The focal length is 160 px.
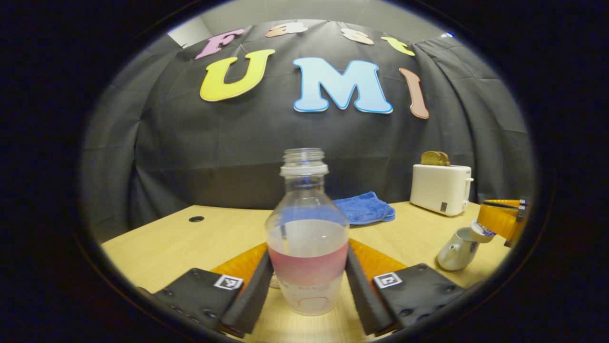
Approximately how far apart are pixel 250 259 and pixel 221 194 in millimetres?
526

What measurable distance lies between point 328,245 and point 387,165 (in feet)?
1.785

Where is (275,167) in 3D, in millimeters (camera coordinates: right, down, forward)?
(-100, -26, 519)

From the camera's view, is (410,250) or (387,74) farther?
(387,74)

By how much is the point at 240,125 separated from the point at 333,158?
0.362 meters

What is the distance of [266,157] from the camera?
0.513 metres

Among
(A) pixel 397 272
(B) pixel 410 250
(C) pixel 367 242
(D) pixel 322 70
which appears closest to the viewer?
(A) pixel 397 272

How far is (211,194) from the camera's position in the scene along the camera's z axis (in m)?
0.536

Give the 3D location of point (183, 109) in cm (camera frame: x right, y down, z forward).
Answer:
(-55.3, -33.6, 46.9)

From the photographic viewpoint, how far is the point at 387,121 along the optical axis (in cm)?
50.9

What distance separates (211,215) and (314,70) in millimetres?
766

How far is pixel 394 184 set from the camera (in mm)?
540

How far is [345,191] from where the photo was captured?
1.758ft

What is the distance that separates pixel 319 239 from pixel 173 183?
0.752m

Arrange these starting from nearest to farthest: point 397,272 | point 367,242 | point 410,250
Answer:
point 397,272 < point 410,250 < point 367,242

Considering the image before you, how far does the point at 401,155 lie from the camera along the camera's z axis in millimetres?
527

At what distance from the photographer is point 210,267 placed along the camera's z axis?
7.61 inches

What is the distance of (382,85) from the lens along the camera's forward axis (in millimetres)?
491

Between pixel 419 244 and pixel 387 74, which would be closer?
pixel 419 244

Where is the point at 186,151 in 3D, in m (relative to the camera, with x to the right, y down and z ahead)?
(-0.498, -0.106, 0.492)

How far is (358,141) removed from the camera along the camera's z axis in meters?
0.514

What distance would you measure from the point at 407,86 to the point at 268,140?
0.711m
